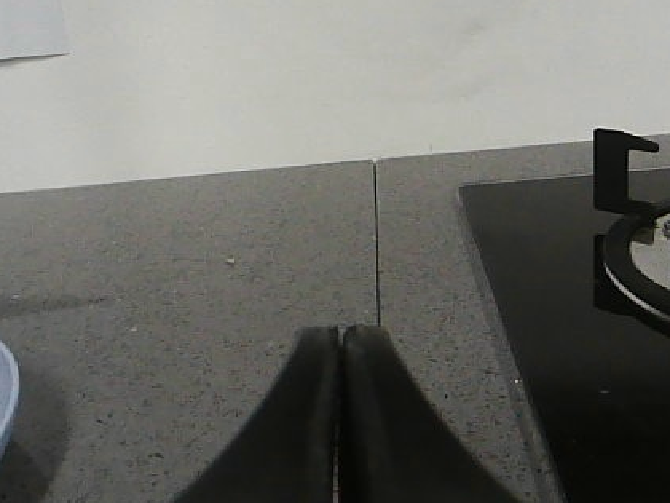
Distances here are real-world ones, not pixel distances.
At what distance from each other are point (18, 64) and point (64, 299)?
268 mm

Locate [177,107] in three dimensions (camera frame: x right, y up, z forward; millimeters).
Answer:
(-128, 117, 644)

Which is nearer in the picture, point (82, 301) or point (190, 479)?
point (190, 479)

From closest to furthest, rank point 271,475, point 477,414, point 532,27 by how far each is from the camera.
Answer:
point 271,475
point 477,414
point 532,27

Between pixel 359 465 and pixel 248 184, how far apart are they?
0.55 metres

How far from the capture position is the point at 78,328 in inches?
16.65

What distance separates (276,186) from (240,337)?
9.36 inches

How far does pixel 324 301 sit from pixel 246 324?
0.04 m

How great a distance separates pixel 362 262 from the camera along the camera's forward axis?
46.7cm

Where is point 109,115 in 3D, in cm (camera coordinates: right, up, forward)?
(-18.6, 11.2, 64.8)

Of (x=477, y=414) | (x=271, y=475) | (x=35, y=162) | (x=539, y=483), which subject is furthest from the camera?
(x=35, y=162)

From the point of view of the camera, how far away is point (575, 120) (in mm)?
633

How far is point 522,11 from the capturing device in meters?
0.60

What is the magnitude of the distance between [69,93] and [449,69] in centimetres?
31.1

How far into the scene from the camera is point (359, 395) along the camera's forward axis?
95 mm

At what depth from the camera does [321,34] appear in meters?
0.61

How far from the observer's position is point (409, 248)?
1.575ft

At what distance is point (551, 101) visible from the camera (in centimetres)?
62.8

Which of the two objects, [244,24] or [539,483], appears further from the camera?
[244,24]

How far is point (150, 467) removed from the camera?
1.005 feet

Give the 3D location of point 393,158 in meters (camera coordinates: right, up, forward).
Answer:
(0.050, 0.076, 0.648)

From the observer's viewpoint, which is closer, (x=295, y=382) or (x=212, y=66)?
(x=295, y=382)

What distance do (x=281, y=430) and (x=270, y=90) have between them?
22.41 inches
